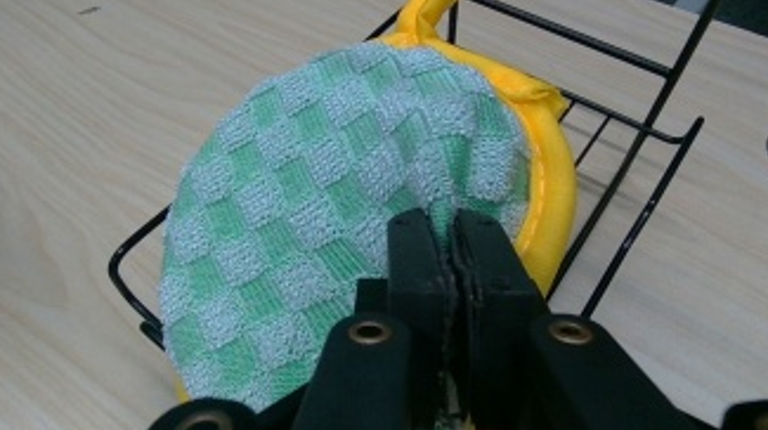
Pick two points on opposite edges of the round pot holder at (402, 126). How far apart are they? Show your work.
Physical size ≈ 13.1 cm
Edges: (169, 352), (548, 85)
Apparent size = √((548 − 169)² + (352 − 85)²) = 464 px
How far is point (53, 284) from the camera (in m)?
0.239
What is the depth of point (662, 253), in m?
0.234
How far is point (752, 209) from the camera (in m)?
0.245
